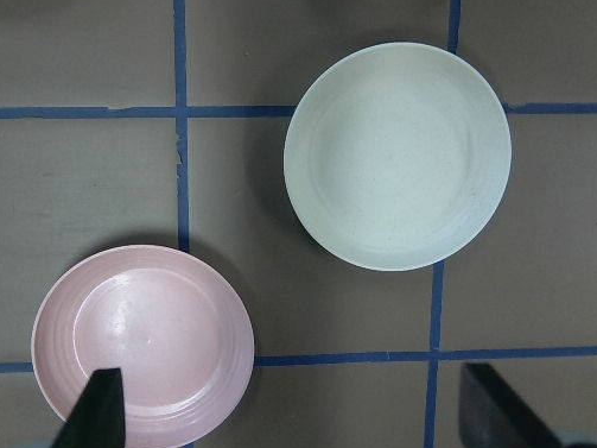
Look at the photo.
Query: Locate the pink plate with one point.
Result: <144, 347>
Query: Determine the physical width of the cream plate located at <397, 156>.
Result: roughly 20 cm
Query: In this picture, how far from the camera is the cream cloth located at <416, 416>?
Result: cream cloth not visible
